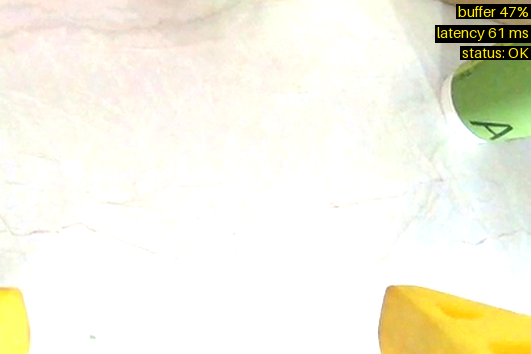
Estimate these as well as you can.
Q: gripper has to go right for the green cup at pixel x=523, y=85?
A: yes
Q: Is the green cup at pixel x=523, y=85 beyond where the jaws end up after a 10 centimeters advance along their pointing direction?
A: yes
